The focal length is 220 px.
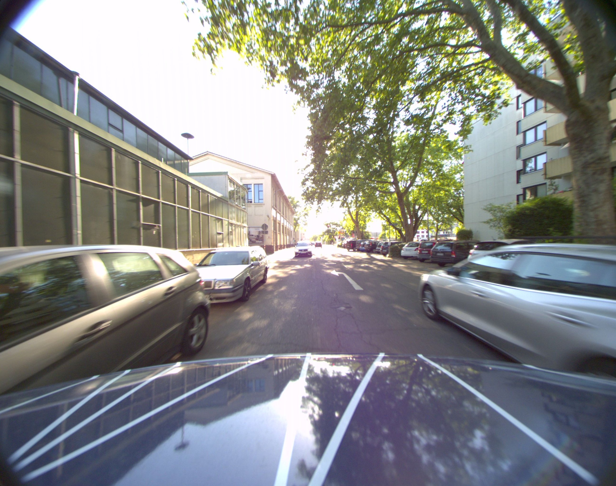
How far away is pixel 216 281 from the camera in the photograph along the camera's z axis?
5.15 metres

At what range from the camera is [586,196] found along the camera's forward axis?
20.1 ft

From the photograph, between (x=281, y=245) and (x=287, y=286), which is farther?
(x=281, y=245)

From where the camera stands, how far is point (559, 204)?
43.0 ft

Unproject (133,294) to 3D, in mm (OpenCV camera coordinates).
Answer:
(-1937, 536, 2386)

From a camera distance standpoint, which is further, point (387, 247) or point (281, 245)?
point (281, 245)

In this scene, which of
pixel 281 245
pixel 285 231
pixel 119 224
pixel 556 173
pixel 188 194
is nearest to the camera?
pixel 119 224

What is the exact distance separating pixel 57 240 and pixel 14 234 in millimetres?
676

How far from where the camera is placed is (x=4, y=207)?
4.09 meters

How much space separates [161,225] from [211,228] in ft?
13.9

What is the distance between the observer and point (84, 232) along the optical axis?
5470 mm

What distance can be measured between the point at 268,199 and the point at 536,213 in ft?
86.0

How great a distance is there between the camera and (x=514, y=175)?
972 inches

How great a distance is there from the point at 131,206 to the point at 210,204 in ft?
18.7

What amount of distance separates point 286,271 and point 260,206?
20.0 meters

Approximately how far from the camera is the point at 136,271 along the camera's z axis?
2424 mm

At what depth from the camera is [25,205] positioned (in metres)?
4.34

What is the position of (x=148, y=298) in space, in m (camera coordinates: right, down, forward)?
(-1.78, 0.59, 2.40)

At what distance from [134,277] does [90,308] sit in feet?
1.96

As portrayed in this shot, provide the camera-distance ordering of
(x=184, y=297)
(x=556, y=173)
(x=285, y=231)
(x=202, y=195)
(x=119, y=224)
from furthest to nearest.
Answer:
(x=285, y=231)
(x=556, y=173)
(x=202, y=195)
(x=119, y=224)
(x=184, y=297)

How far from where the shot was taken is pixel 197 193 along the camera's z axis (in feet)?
36.7

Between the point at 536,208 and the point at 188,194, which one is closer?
the point at 188,194

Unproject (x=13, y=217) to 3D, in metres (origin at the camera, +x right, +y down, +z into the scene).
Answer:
(-5.72, -0.54, 4.19)
